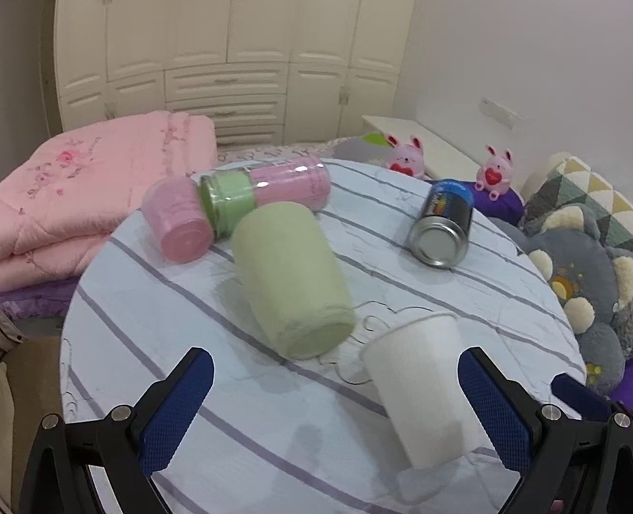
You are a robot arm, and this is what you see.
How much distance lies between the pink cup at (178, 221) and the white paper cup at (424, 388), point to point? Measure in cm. 23.3 cm
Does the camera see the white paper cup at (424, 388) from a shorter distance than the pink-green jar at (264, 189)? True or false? true
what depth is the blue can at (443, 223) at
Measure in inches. 10.8 in
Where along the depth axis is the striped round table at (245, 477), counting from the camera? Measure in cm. 14.0 cm
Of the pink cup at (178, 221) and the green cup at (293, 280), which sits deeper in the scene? the pink cup
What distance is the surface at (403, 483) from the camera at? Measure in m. 0.143 m
